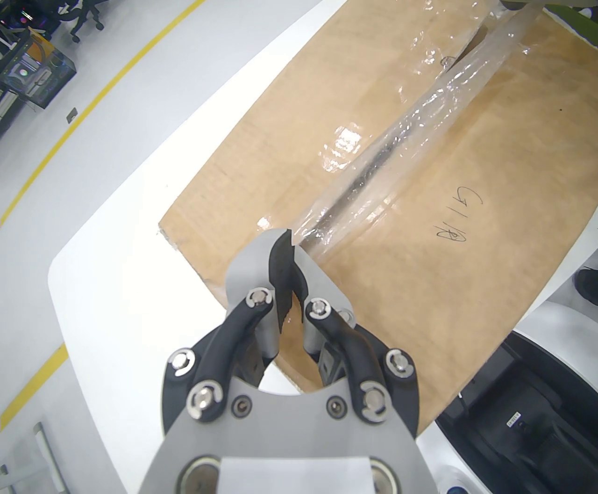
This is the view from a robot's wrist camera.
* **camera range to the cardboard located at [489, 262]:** 0.13 metres
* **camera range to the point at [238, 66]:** 1.27 metres
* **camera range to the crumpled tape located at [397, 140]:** 0.15 metres
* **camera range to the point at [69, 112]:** 1.66 metres
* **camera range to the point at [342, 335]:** 0.08 metres
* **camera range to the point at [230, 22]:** 1.37 metres
